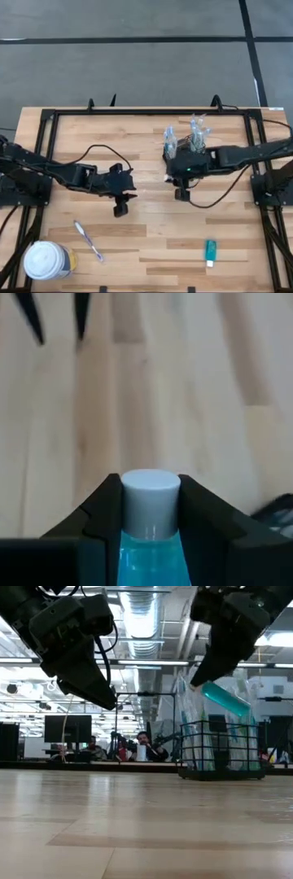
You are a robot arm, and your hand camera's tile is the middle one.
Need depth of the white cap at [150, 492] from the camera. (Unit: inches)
Looks like 4 inches.
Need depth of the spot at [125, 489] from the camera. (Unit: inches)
Looks like 4 inches.
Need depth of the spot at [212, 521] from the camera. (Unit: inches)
Looks like 3 inches.
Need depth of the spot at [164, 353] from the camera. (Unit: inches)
Looks like 12 inches.
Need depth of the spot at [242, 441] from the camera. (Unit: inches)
Looks like 11 inches.
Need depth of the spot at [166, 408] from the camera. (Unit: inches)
Looks like 11 inches.
